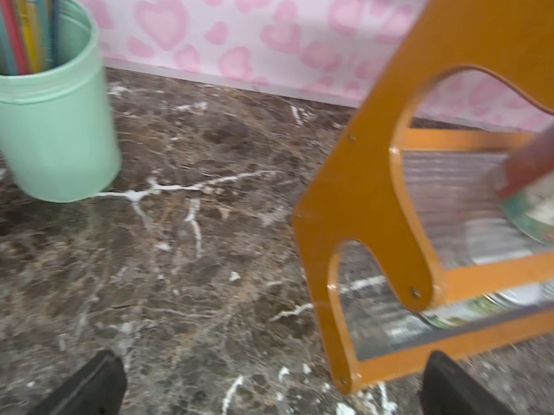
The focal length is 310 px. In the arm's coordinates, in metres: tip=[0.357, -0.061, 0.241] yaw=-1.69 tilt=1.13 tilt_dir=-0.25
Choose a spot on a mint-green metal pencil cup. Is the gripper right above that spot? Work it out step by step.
Mint-green metal pencil cup: pixel (45, 114)
Spot straight below the gripper: (202, 413)
Offset right in the image ~ -0.150 m
Offset up in the image ~ 0.168 m
Image right, in the arm's axes = (cos(yaw), sin(yaw)) = (cos(-1.69), sin(-1.69)) = (-0.119, -0.993)
Image up, in the arm's axes = (-sin(yaw), cos(yaw)) = (0.993, -0.119)
Move = offset right * image right + offset up * image up = -0.150 * (-0.119, -0.993) + 0.168 * (0.993, -0.119) = (0.185, 0.129) m
Goal = tip + move = (0.357, -0.061) + (0.185, 0.129) = (0.542, 0.068) m
Length of the move = sqrt(0.185**2 + 0.129**2) = 0.226 m
Lined up (within 0.02 m)? 0.226 >= 0.02, so no
